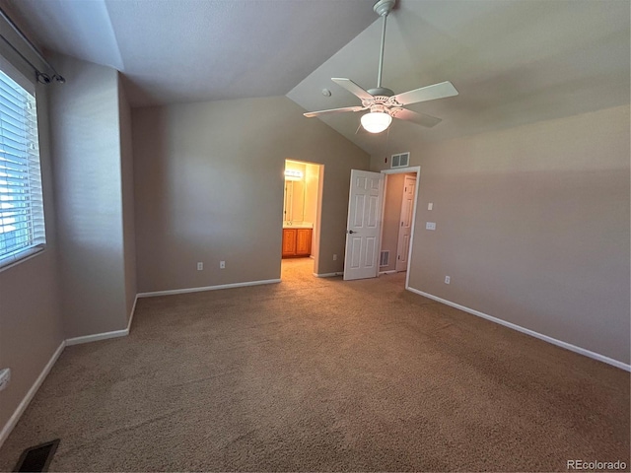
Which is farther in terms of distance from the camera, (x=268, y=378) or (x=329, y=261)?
(x=329, y=261)

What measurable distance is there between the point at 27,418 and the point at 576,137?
197 inches

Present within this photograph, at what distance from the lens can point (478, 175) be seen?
138 inches

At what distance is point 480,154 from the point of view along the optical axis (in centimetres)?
345

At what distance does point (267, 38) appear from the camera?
2.31 metres

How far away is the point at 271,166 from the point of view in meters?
4.18

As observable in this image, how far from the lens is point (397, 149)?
4.54m

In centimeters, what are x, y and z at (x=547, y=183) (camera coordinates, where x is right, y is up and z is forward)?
(254, 58, 289)

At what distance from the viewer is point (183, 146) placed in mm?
3604

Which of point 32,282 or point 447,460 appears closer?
point 447,460

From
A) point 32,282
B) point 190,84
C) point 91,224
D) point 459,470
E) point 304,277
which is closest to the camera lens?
point 459,470

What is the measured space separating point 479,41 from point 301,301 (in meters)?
3.38

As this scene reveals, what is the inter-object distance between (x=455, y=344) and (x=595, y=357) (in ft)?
4.37

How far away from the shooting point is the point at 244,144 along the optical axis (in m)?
3.95

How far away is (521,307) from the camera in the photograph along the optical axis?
3148 millimetres

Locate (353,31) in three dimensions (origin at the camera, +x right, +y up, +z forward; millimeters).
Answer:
(350, 1895, 2438)

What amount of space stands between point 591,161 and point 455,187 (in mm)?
1365

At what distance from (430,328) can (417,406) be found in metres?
1.37

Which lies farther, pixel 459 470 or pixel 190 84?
pixel 190 84

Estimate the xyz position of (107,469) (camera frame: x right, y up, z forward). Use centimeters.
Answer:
(-106, -120, 136)

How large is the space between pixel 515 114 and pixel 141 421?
14.3ft

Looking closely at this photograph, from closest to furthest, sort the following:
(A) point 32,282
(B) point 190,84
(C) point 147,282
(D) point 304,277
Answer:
(A) point 32,282 < (B) point 190,84 < (C) point 147,282 < (D) point 304,277

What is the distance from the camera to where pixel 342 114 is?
409cm
